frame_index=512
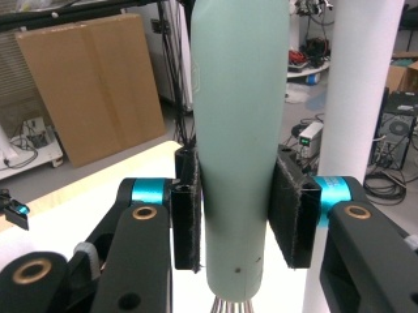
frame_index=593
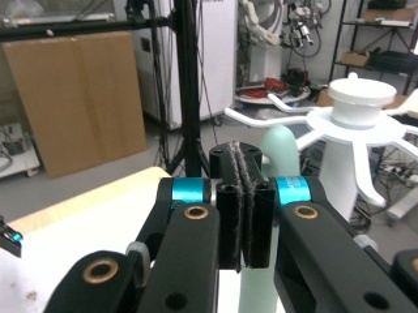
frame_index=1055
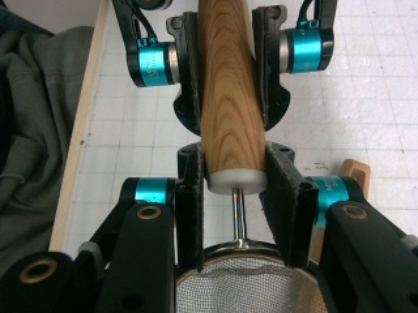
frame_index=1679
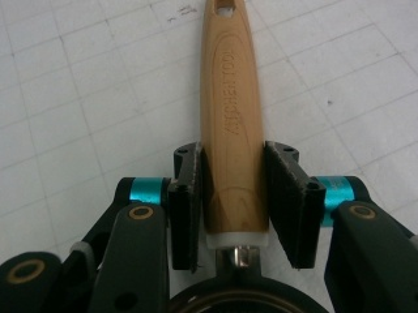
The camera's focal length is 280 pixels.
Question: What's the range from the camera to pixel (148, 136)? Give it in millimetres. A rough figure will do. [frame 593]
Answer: Depth: 2487 millimetres.

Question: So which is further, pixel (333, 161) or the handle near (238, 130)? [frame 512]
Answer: The farther one is pixel (333, 161).

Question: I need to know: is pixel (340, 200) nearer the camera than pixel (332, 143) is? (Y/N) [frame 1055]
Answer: Y.

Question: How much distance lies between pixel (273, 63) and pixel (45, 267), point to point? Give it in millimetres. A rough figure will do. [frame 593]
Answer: I get 2983 millimetres.

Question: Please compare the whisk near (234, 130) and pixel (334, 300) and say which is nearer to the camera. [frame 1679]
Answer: Pixel (334, 300), it seems.

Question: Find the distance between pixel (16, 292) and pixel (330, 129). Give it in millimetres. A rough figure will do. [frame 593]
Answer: Approximately 619 millimetres.

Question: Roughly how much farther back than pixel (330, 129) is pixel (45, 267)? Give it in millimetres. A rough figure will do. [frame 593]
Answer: 433 millimetres more distance.

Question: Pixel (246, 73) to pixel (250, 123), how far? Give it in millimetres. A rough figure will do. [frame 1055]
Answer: approx 19 millimetres

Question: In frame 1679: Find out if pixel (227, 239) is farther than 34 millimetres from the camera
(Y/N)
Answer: Y.

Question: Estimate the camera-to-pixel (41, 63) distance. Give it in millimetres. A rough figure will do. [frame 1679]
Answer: It's roughly 135 millimetres from the lens.

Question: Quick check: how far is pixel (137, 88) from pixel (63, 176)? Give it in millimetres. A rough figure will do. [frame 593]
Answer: Straight line: 818 millimetres.

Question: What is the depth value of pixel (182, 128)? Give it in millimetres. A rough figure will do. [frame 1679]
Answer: Pixel (182, 128) sits about 120 millimetres away.

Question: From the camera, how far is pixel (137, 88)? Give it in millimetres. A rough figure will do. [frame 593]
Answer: Somewhere near 2033 millimetres.

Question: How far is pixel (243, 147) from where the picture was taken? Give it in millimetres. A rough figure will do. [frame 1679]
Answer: 87 millimetres from the camera.

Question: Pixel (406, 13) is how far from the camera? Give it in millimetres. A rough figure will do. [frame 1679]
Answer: Around 138 millimetres.

